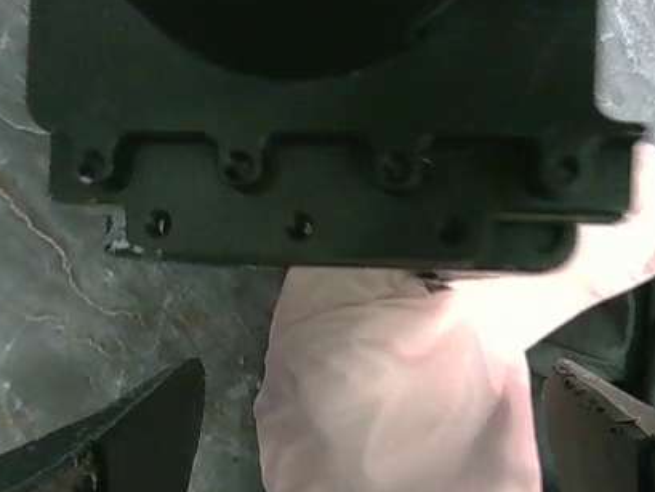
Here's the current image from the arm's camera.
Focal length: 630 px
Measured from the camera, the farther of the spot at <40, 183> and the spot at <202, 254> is the spot at <40, 183>.
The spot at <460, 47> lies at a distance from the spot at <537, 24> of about 0.4 inches.
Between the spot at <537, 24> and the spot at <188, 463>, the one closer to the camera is the spot at <537, 24>.
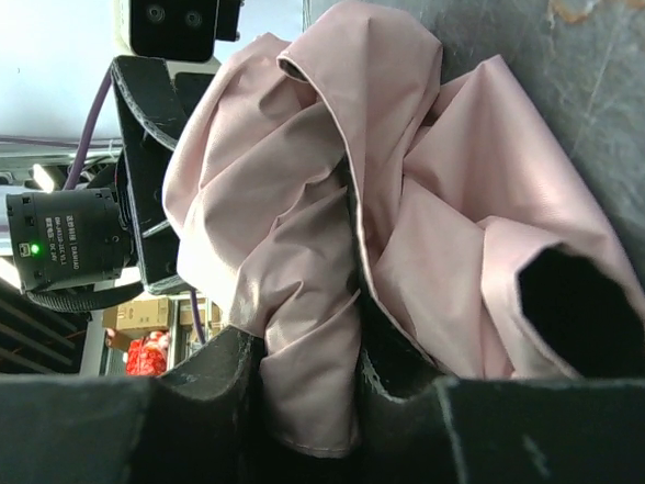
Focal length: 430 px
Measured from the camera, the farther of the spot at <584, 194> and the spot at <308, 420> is the spot at <308, 420>.
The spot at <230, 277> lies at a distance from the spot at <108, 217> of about 7.0 inches.
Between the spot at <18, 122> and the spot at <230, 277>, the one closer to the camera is the spot at <230, 277>.
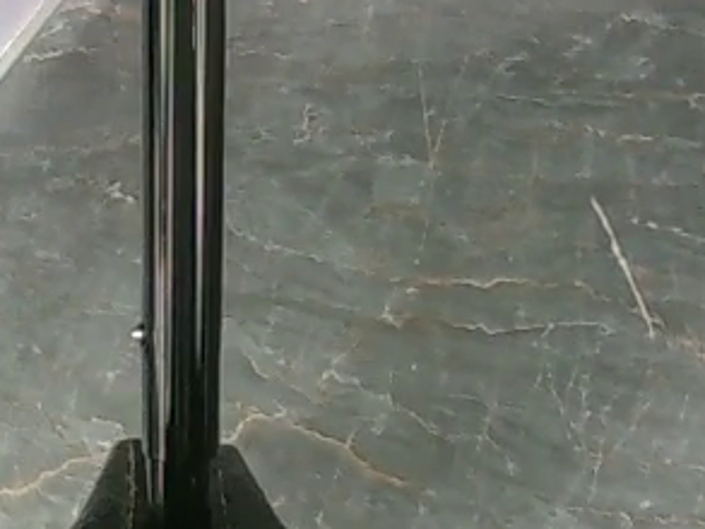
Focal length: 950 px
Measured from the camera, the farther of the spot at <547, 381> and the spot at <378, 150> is the spot at <378, 150>.
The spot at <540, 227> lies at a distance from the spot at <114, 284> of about 8.3 inches.
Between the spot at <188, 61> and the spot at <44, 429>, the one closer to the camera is the spot at <188, 61>.
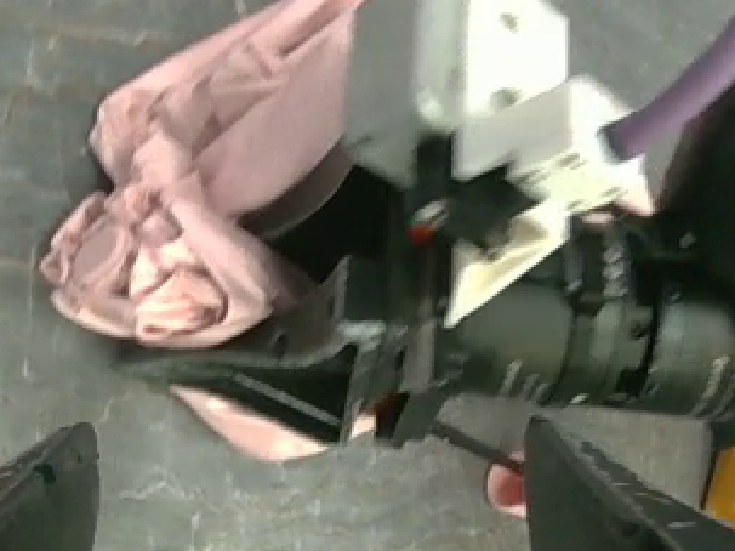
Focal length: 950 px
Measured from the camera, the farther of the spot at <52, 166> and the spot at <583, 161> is the spot at <52, 166>.
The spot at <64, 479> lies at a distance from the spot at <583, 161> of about 4.1 inches.
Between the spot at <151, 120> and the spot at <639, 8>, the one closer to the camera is the spot at <151, 120>.
